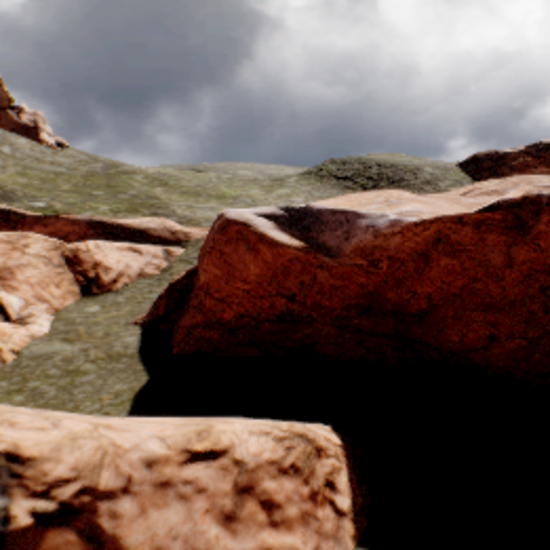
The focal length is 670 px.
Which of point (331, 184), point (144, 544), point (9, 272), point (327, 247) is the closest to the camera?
point (144, 544)

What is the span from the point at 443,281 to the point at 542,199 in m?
4.15

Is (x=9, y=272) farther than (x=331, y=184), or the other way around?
(x=331, y=184)

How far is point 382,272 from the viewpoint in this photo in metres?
21.7

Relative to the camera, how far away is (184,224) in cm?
4798

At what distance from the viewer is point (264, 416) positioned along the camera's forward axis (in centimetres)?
2126

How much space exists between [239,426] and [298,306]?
834cm

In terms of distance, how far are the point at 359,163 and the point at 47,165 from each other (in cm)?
3022

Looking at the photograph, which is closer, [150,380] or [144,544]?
[144,544]

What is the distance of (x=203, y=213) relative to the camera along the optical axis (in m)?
51.3

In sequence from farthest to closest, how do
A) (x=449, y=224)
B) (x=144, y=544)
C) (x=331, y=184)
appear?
(x=331, y=184) > (x=449, y=224) > (x=144, y=544)

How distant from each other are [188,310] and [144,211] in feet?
83.7

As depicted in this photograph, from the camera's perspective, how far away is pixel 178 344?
26.8 m

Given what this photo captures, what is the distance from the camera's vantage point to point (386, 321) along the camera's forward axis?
917 inches

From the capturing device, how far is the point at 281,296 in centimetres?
2411

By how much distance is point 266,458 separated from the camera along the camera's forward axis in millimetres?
15723

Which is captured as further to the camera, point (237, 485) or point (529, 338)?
point (529, 338)

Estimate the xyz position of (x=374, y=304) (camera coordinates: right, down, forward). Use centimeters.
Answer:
(346, 95, 2258)

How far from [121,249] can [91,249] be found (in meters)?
2.06

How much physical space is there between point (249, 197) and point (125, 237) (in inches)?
819

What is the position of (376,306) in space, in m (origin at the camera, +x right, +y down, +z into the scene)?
(3.55, 1.03, 22.69)

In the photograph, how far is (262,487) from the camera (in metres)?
15.2

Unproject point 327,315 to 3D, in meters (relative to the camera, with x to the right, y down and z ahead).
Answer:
(2.00, 1.36, 23.85)
